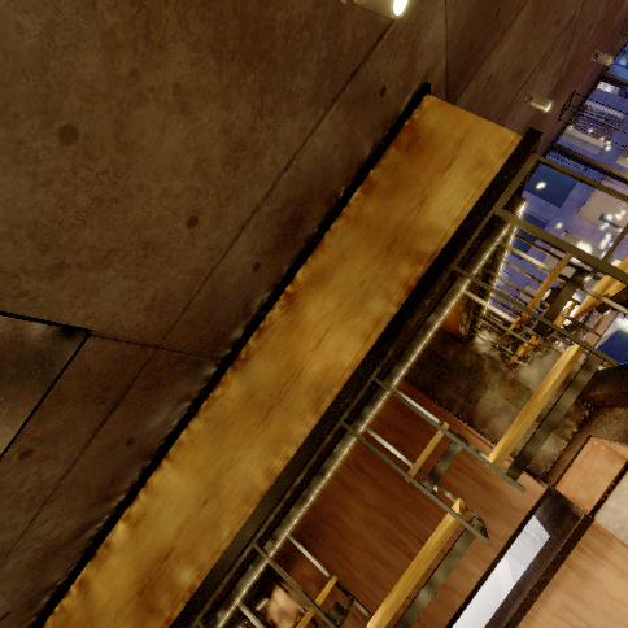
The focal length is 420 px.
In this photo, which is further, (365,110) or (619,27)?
(619,27)

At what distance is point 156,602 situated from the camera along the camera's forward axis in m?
3.12

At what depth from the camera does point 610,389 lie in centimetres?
644

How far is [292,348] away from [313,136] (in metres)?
1.50

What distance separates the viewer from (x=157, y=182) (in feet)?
6.29

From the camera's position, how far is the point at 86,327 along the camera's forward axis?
2075mm

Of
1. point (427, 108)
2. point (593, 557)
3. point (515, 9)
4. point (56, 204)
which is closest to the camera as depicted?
point (56, 204)

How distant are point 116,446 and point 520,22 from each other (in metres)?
5.23

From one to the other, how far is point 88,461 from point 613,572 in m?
5.32

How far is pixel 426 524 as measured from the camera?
16.5 ft

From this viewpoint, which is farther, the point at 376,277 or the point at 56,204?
the point at 376,277

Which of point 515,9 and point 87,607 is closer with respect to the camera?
point 87,607

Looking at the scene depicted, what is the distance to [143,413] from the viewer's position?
113 inches

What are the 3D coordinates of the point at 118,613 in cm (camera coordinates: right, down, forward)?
(-148, 228, 320)

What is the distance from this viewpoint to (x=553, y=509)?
540 centimetres

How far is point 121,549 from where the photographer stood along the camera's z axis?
3.30 meters

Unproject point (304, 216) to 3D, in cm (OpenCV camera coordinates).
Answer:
(-6, -70, 302)

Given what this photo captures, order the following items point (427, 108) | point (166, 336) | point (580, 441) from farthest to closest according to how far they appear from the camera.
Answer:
1. point (580, 441)
2. point (427, 108)
3. point (166, 336)

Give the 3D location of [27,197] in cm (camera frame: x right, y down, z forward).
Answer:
(-102, -41, 154)

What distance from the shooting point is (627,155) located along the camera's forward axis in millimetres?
28280

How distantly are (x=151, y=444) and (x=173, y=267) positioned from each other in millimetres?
1587

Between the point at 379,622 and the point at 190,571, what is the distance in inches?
55.5

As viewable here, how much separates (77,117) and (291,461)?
237 centimetres
